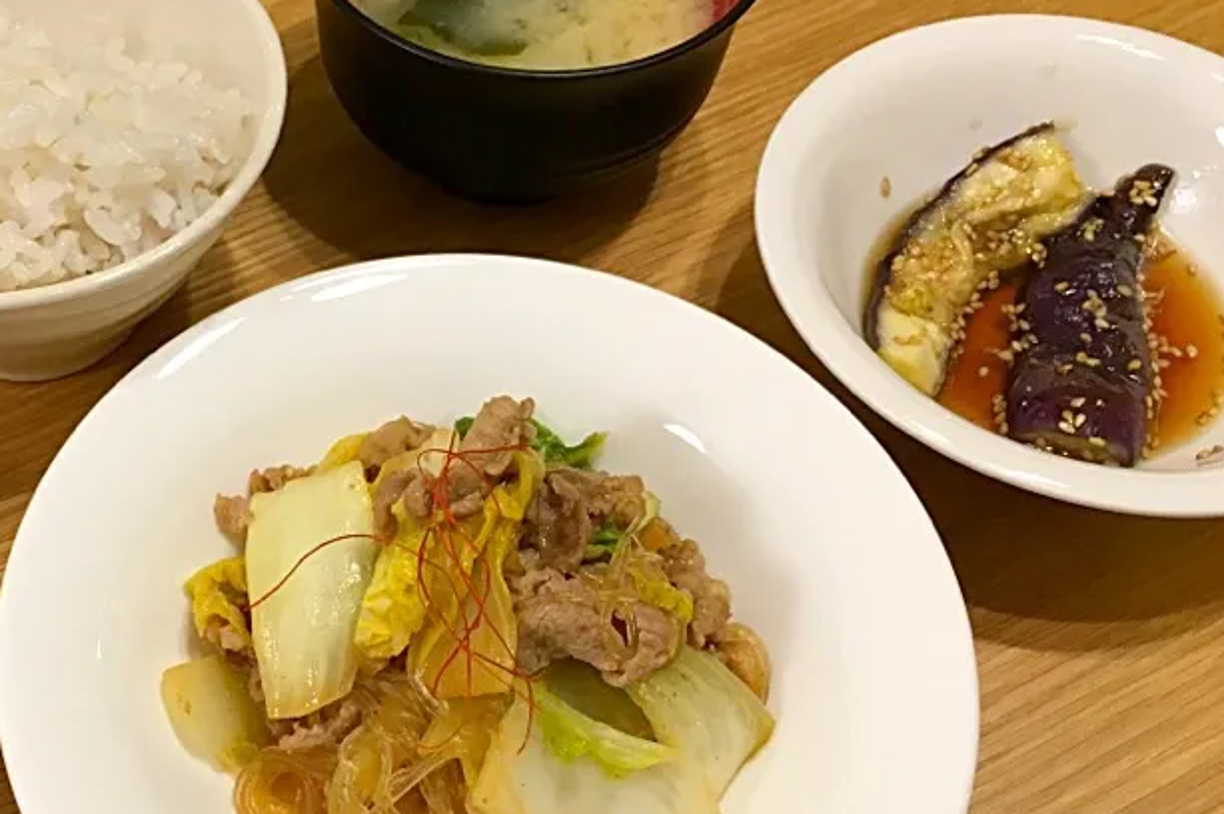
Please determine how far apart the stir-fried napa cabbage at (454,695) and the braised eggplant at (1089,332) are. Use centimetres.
20 cm
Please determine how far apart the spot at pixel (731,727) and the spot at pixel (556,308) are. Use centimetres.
11 cm
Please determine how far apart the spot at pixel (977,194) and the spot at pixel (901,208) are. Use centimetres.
2 cm
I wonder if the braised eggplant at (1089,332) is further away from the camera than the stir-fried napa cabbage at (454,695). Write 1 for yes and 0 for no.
1
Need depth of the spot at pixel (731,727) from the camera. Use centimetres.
41 cm
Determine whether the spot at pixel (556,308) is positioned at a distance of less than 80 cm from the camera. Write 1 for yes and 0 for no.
1
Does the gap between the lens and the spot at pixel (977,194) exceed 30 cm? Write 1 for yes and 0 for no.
1
